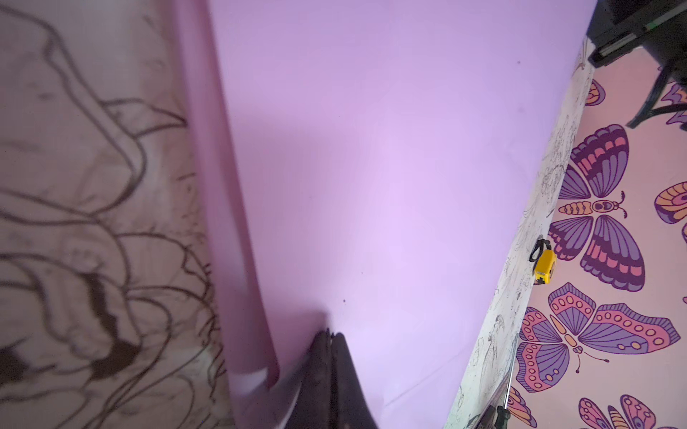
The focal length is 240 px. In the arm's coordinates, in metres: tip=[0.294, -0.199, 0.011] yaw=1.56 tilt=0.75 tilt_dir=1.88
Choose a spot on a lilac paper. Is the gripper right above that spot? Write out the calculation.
Lilac paper: pixel (371, 167)
Spot straight below the gripper: (325, 346)
Error right in the image ≈ 0.013 m
Error up in the image ≈ 0.065 m
Image right, in the arm's axes = (cos(yaw), sin(yaw)) = (cos(1.56), sin(1.56)) = (0.011, 1.000)
Image up, in the arm's axes = (-sin(yaw), cos(yaw)) = (-1.000, 0.011)
Move = error right * image right + error up * image up = 0.013 * (0.011, 1.000) + 0.065 * (-1.000, 0.011) = (-0.065, 0.014) m
Target = tip + move = (0.294, -0.199) + (-0.065, 0.014) = (0.229, -0.185) m
Length of the move = sqrt((-0.065)^2 + 0.014^2) = 0.066 m
Lined up (within 0.02 m)? 0.066 >= 0.02, so no
